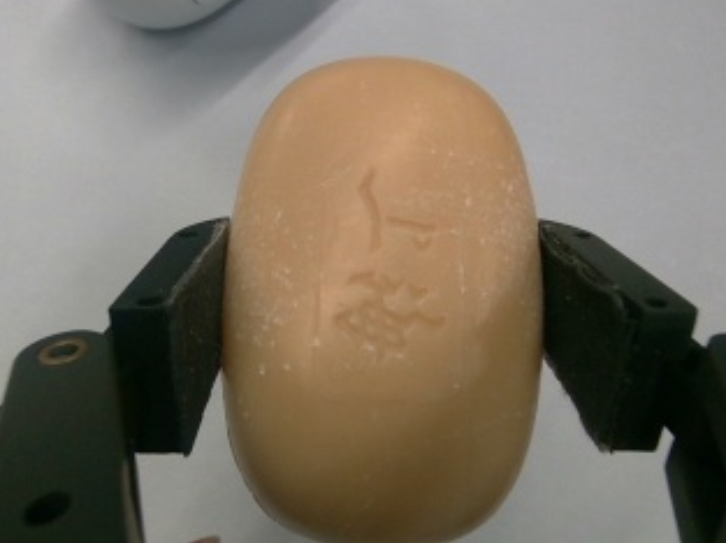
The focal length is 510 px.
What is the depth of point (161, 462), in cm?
16.7
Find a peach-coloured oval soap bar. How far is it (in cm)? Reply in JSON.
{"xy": [379, 360], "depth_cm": 7.5}
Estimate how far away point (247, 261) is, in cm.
8.4
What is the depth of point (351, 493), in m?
0.07
